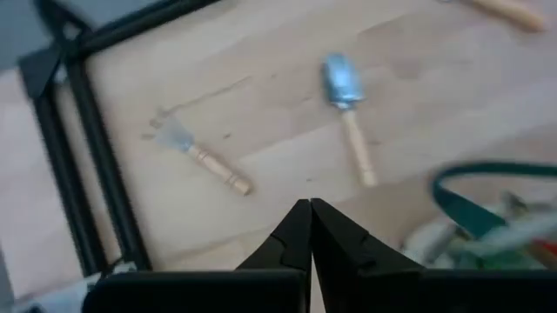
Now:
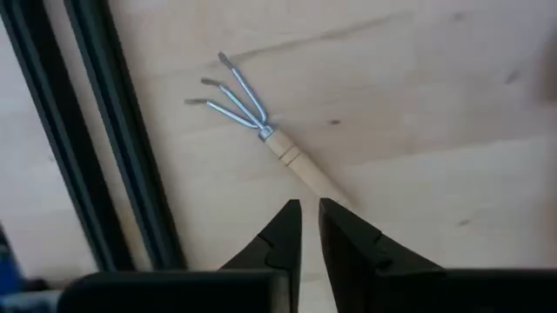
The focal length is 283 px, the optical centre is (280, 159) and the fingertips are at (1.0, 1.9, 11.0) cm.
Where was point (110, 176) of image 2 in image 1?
[93, 197]
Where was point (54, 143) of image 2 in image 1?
[57, 181]
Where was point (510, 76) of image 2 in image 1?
[305, 97]
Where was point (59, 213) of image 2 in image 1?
[55, 234]
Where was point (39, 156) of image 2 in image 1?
[45, 194]
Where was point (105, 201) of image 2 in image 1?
[89, 218]
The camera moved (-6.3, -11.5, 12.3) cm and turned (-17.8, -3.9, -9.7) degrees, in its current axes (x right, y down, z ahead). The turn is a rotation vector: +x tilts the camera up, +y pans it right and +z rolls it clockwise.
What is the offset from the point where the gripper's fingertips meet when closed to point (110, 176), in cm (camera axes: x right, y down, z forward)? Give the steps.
Match in image 1: (93, 197)
Lens distortion: small
Corrected for the turn = (93, 197) rotated by (17.8, 3.9, 9.7) degrees = (119, 79)
Parallax in y = 79 - 176 = -97 px
Pixels from centre = 79 - 159 = -80 px
Depth = (focal length · move down - pixels from centre · move ahead) / parallax = (283 · (-11.5) - (-80) · 12.3) / (-97) = (-3254.5 - (-984)) / (-97) = -2270.5 / (-97) = 23.4 cm
Right of the camera ≈ -14.3 cm
Down from the camera ≈ 1.5 cm
From the fingertips = (right, down, depth) - fingertips = (-14.3, 1.5, 23.4) - (1.0, 1.9, 11.0) = (-15.3, -0.4, 12.4) cm
Would the fingertips close on that exact spot? no
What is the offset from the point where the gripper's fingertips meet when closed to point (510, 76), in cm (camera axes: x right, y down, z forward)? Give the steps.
Match in image 1: (305, 97)
Lens distortion: small
Corrected for the turn = (305, 97) rotated by (17.8, 3.9, 9.7) degrees = (349, 2)
Parallax in x = 349 - 510 = -161 px
Pixels from centre = 349 - 280 = 69 px
Depth = (focal length · move right - pixels from centre · move ahead) / parallax = (283 · (-6.3) - 69 · 12.3) / (-161) = (-1782.9 - 848.7) / (-161) = -2631.6 / (-161) = 16.3 cm
Right of the camera ≈ 13.4 cm
Down from the camera ≈ -4.9 cm
From the fingertips = (right, down, depth) - fingertips = (13.4, -4.9, 16.3) - (1.0, 1.9, 11.0) = (12.4, -6.8, 5.3) cm
Would the fingertips close on that exact spot? no
